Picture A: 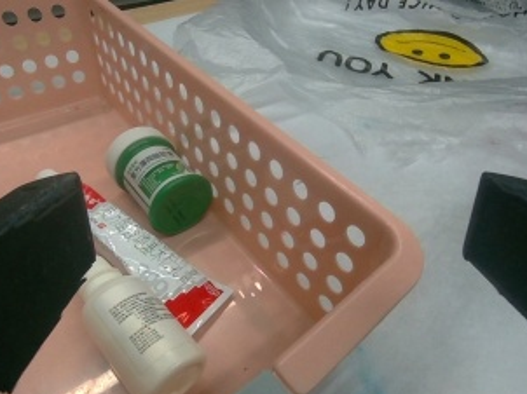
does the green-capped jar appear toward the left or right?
left
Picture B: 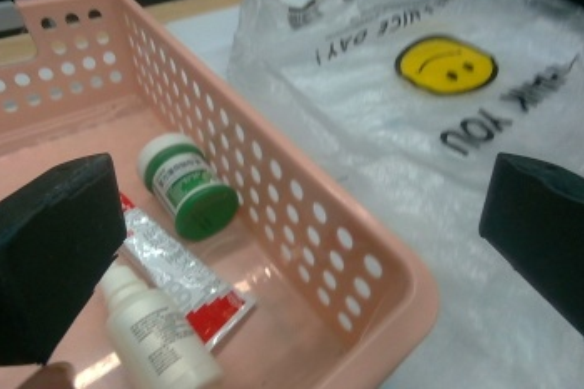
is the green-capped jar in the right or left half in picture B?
left
